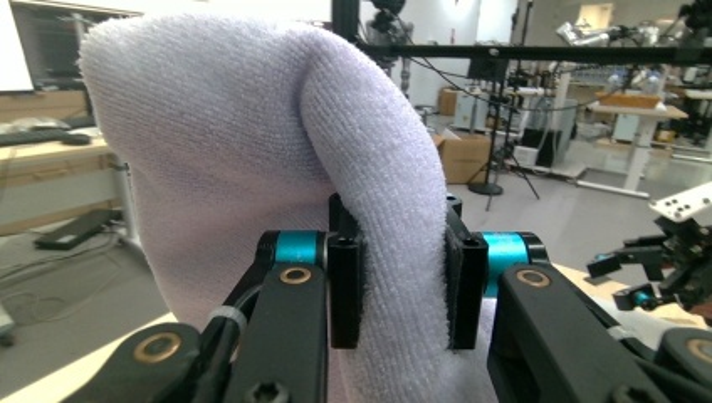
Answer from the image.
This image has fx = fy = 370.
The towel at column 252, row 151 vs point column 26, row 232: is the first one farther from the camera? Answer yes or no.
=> no
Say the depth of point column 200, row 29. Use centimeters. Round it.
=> roughly 8 cm
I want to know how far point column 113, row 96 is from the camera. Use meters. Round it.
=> roughly 0.08 m
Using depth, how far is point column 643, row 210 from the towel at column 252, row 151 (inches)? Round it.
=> roughly 126 in
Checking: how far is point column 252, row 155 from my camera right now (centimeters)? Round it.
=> roughly 9 cm
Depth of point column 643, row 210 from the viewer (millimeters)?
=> roughly 2547 mm
